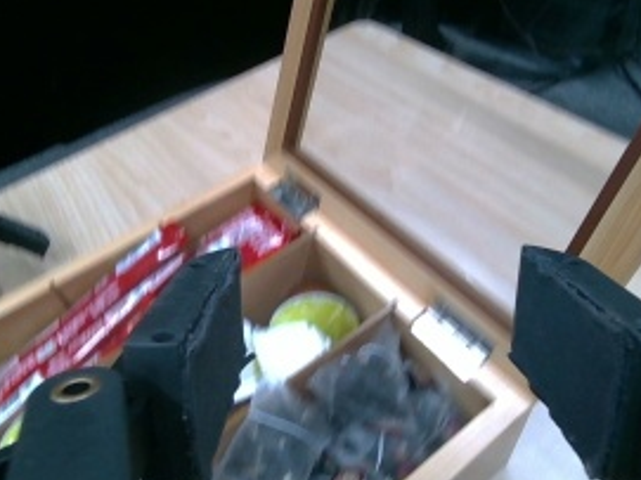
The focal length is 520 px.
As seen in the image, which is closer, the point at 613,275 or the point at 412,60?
the point at 613,275

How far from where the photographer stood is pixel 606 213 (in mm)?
185

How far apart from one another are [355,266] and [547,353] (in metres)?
0.193

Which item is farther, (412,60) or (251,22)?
(251,22)

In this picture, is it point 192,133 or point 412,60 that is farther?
point 192,133

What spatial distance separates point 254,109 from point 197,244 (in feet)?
0.766

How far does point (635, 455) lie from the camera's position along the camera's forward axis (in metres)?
0.072

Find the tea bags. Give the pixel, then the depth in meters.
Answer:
[355,433], 0.237 meters

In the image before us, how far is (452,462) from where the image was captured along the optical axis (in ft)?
0.680

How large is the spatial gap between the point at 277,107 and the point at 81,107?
4.039ft

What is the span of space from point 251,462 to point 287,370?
0.153 feet

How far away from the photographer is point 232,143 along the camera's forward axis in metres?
0.492

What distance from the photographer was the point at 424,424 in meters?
0.240

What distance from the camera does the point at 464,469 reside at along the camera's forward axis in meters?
0.209

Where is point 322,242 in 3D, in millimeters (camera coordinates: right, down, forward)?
(2, 1, 297)

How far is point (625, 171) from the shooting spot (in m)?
0.178

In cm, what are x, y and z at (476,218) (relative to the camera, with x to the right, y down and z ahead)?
(7.5, -1.0, 24.4)

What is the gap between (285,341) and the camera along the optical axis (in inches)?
10.60
